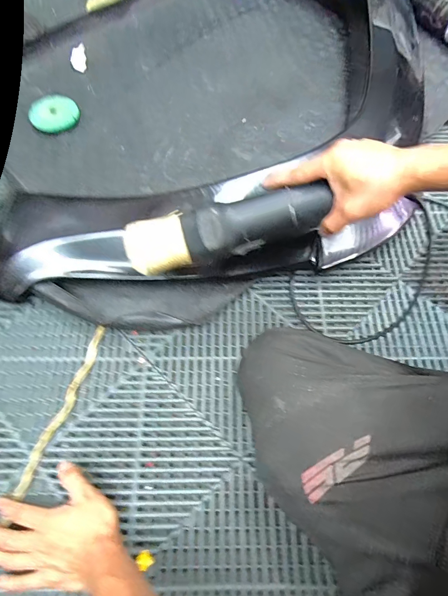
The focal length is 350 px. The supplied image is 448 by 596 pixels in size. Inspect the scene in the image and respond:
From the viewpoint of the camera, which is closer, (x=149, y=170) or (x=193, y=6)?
(x=149, y=170)

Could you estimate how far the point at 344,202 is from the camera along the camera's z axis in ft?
1.25

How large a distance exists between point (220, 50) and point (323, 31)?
270 mm

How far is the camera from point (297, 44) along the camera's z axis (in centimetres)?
86.0

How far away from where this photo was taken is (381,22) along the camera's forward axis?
2.791 feet

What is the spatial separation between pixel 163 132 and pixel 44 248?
0.36 meters

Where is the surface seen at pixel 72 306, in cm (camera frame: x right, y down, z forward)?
(-23.3, 1.3, 53.9)

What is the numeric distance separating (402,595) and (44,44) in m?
1.15

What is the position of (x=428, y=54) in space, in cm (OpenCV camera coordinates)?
(49.3, -58.9, 84.8)

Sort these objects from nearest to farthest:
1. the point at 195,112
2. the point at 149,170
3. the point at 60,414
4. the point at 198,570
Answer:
the point at 198,570
the point at 60,414
the point at 149,170
the point at 195,112

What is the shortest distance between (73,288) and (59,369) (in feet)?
0.42

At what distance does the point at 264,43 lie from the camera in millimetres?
866

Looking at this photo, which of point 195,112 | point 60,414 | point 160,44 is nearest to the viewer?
point 60,414

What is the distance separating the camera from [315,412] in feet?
1.25

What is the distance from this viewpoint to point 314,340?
43.6 cm

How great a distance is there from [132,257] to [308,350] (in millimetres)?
240

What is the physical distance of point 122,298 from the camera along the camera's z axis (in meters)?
0.57

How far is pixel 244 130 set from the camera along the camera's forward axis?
2.436 ft

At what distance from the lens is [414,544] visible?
0.33 metres

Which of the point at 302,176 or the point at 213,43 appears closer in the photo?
the point at 302,176

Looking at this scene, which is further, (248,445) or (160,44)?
(160,44)

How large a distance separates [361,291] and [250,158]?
33.9 centimetres

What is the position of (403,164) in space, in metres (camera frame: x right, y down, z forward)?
(0.182, -0.136, 0.357)
